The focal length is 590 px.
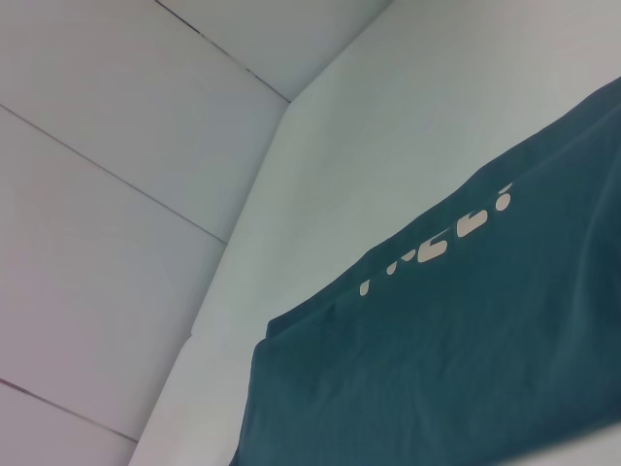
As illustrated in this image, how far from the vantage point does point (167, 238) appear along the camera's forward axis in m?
1.063

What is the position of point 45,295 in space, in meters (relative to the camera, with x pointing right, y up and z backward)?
(-0.417, -0.093, -0.913)

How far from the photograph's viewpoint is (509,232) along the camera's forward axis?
431mm

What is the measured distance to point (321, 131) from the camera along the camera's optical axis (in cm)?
99.2

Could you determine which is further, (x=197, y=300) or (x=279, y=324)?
(x=197, y=300)

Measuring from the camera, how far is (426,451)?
0.384 m

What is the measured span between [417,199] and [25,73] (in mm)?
759

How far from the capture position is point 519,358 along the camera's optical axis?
35.9cm

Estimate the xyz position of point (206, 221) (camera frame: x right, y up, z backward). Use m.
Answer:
(-0.210, 0.025, -1.121)

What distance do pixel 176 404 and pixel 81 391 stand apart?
160 mm

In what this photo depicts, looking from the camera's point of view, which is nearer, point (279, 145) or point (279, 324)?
point (279, 324)

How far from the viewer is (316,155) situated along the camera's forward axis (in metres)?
0.937

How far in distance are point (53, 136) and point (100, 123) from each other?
0.086 metres

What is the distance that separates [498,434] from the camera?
343mm

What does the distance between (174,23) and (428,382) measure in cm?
100.9

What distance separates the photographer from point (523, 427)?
1.083ft

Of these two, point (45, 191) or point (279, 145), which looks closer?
point (45, 191)

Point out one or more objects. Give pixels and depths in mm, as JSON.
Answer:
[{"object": "shirt", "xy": [466, 358], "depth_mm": 398}, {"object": "lettering", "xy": [441, 243], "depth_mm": 497}, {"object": "white panelled wall", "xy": [97, 194], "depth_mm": 1013}]
